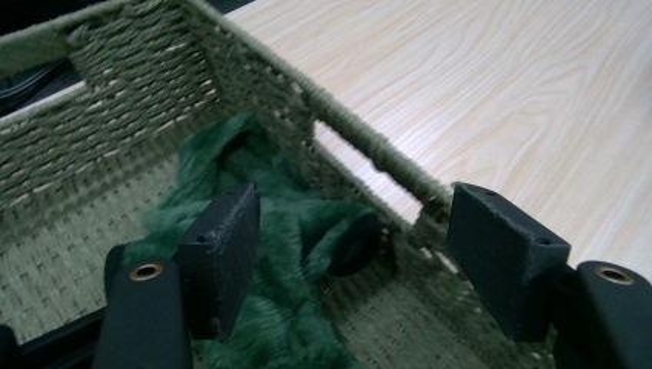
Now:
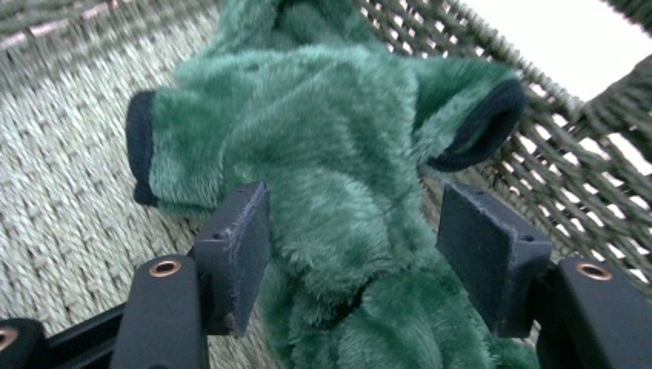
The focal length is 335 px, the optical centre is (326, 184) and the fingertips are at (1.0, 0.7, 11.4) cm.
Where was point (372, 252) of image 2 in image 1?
[273, 352]
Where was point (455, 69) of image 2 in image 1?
[327, 213]
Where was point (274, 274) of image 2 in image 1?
out of view
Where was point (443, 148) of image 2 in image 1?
[326, 267]
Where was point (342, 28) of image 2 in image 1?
[270, 163]
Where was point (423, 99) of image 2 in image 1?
[306, 236]
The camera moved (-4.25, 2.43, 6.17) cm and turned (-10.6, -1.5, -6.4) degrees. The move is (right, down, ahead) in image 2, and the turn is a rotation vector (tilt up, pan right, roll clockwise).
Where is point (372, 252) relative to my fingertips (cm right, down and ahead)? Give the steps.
In image 1: (273, 352)
Lens distortion: small
Without the rotation = (273, 352) rotated by (10.6, 1.5, 6.4) degrees = (272, 274)
Shift in x = 272 - 372 = -100 px
Pixels from centre = 272 - 326 = -54 px
Depth = (focal length * move right - pixels from centre * move ahead) / shift = (335 * (-4.25) - (-54) * 6.17) / (-100) = (-1423.75 - (-333.18)) / (-100) = -1090.57 / (-100) = 10.9 cm
Right of the camera = (x - centre x) * depth / focal length = (372 - 326) * 10.9 / 335 = 1.5 cm
Down from the camera = (y - centre y) * depth / focal length = (252 - 184) * 10.9 / 335 = 2.2 cm
Offset = (right, down, depth) - fingertips = (1.5, 2.2, 10.9) - (1.0, 0.7, 11.4) = (0.5, 1.5, -0.5) cm
Would closing now pinch that exact spot? maybe
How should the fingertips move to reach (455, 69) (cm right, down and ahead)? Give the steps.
In image 1: (327, 213)
Lens distortion: small
Without the rotation = (327, 213) rotated by (10.6, 1.5, 6.4) degrees = (336, 151)
Shift in x = 336 - 455 = -119 px
Pixels from centre = 336 - 326 = 10 px
Depth = (focal length * move right - pixels from centre * move ahead) / shift = (335 * (-4.25) - 10 * 6.17) / (-119) = (-1423.75 - 61.7) / (-119) = -1485.45 / (-119) = 12.5 cm
Right of the camera = (x - centre x) * depth / focal length = (455 - 326) * 12.5 / 335 = 4.8 cm
Down from the camera = (y - centre y) * depth / focal length = (69 - 184) * 12.5 / 335 = -4.3 cm
Offset = (right, down, depth) - fingertips = (4.8, -4.3, 12.5) - (1.0, 0.7, 11.4) = (3.8, -5.0, 1.1) cm
Would closing now pinch that exact spot? no
